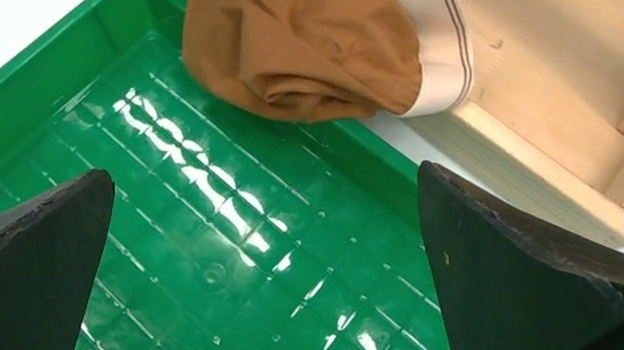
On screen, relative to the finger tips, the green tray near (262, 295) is lower.
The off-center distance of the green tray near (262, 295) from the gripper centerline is 0.3 in to the left.
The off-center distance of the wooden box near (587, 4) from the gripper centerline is 10.1 in to the right.
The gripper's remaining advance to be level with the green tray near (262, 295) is 1.7 in.
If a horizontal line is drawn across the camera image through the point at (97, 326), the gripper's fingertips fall above it.
